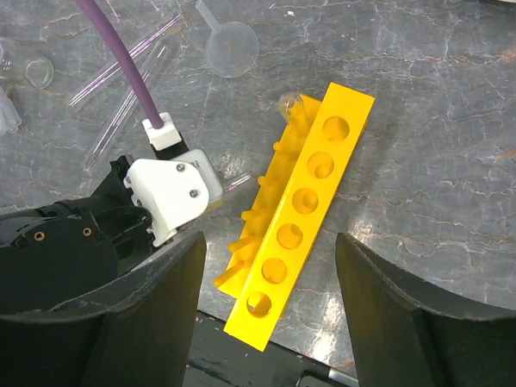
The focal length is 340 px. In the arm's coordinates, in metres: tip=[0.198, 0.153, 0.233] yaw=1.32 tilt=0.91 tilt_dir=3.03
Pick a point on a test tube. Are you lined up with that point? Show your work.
Test tube: at (153, 62)
Spot straight below the gripper: (300, 222)
Gap right in the image ≈ -0.182 m
Gap up in the image ≈ 0.185 m
Image right, in the arm's axes = (cos(yaw), sin(yaw)) = (cos(1.32), sin(1.32)) = (0.248, 0.969)
Image up, in the arm's axes = (-sin(yaw), cos(yaw)) = (-0.969, 0.248)
Move = gap right × image right + gap up × image up = -0.182 × (0.248, 0.969) + 0.185 × (-0.969, 0.248) = (-0.224, -0.130) m
Target = tip + move = (0.198, 0.153) + (-0.224, -0.130) = (-0.026, 0.023) m
Length of the move = √((-0.224)² + (-0.130)²) = 0.259 m
Lined up (within 0.02 m)? 0.259 ≥ 0.02, so no
